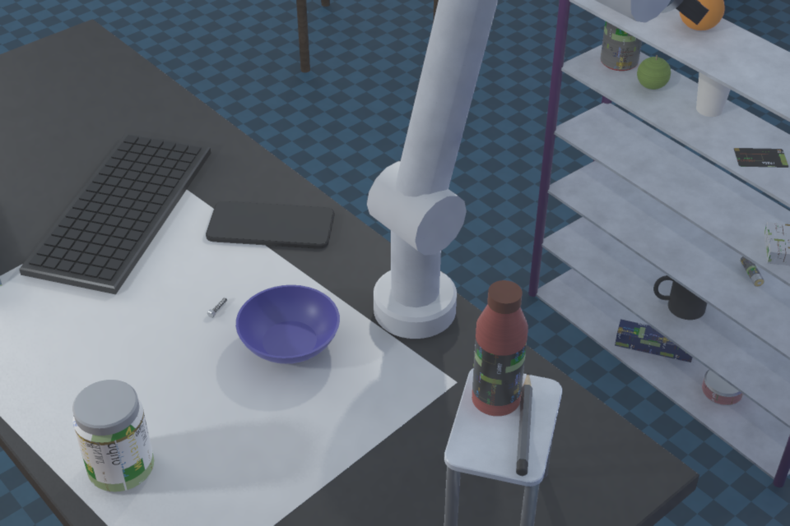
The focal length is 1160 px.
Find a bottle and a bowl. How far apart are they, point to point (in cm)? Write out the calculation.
Bottle: pixel (499, 351), depth ≈ 104.6 cm
Bowl: pixel (287, 323), depth ≈ 138.1 cm
Gap across the image ≈ 22.2 cm
Depth gap = 138.1 - 104.6 = 33.5 cm
Straight-line distance = √(gap across the image² + depth gap²) = √(22.2² + 33.5²) = 40.2 cm
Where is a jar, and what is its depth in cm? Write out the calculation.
Pixel: (113, 436)
Opposite edges: (99, 382), (126, 489)
Span in pixels = √((126 - 99)² + (489 - 382)²) = 110 px
Physical span ≈ 11.7 cm
Distance = focal length × physical span / span in pixels = 1160 × 11.7 / 110 = 123.4 cm
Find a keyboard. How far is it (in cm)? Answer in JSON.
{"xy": [116, 214], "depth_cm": 151.3}
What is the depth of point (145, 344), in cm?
136.0
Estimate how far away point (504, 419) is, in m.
1.10
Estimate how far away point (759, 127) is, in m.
2.10
